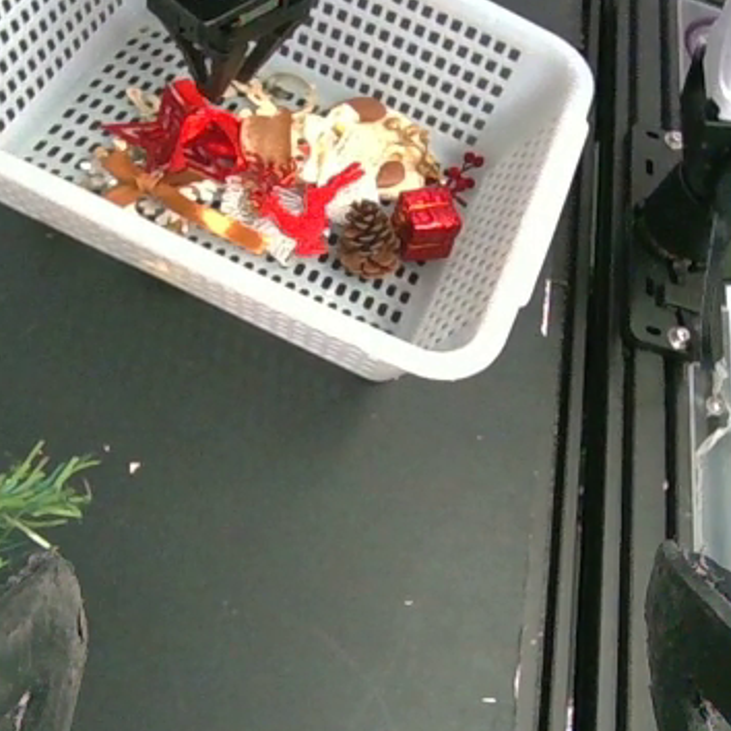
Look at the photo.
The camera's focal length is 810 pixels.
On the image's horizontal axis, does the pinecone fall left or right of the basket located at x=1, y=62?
Right
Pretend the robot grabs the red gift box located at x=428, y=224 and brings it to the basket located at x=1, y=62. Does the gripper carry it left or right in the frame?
Left
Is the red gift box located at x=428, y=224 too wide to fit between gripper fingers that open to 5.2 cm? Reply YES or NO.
NO
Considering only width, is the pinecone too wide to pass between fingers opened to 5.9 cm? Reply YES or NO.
NO
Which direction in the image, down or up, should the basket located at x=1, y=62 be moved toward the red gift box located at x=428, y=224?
Down
